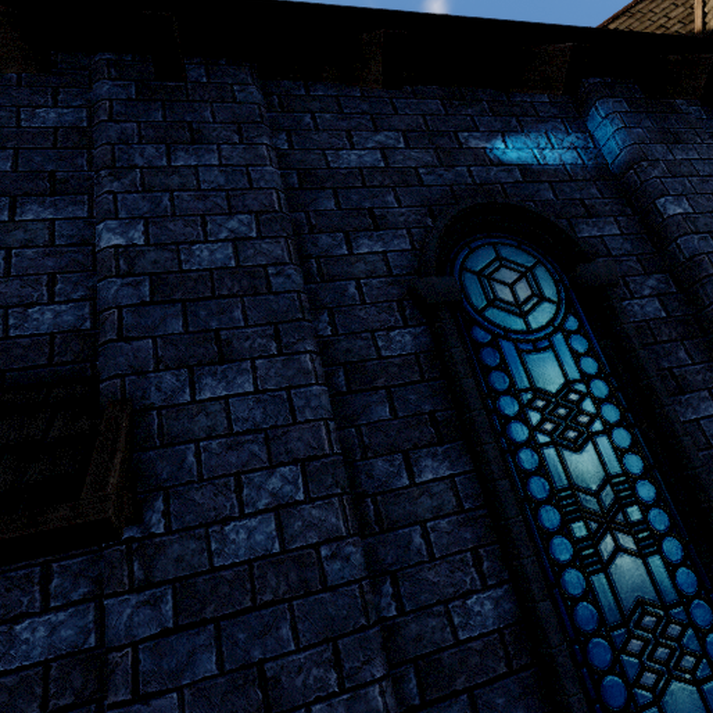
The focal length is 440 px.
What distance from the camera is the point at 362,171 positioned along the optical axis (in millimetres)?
3268

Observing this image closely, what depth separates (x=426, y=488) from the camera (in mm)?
2304

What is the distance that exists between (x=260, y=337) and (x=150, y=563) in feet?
3.66

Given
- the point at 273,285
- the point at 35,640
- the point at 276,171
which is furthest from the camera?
the point at 276,171

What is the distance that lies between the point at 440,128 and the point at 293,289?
212cm

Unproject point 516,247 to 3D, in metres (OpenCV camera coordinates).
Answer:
(1.17, -0.79, 3.22)

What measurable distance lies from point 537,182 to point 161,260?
2843 millimetres

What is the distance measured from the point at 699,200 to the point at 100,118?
4.28 metres

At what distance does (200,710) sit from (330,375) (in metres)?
1.57

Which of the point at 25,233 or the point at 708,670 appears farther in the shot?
the point at 25,233

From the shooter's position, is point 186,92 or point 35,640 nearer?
point 35,640

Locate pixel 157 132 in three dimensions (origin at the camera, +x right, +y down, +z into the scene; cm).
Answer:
(-119, -134, 282)

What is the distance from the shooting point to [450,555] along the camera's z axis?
2169 millimetres

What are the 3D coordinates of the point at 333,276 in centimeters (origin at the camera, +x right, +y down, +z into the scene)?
(-14, -49, 282)

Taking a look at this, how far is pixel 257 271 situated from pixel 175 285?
42cm

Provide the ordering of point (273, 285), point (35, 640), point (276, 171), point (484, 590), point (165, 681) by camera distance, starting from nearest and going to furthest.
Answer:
point (165, 681) → point (35, 640) → point (484, 590) → point (273, 285) → point (276, 171)

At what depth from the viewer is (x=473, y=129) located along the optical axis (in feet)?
12.1

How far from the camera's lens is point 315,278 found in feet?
9.16

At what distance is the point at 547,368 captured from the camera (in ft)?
9.17

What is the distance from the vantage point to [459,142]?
3.59 metres

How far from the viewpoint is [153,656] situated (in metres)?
1.65

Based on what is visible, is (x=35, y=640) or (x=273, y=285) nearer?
(x=35, y=640)

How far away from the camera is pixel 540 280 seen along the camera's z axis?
123 inches
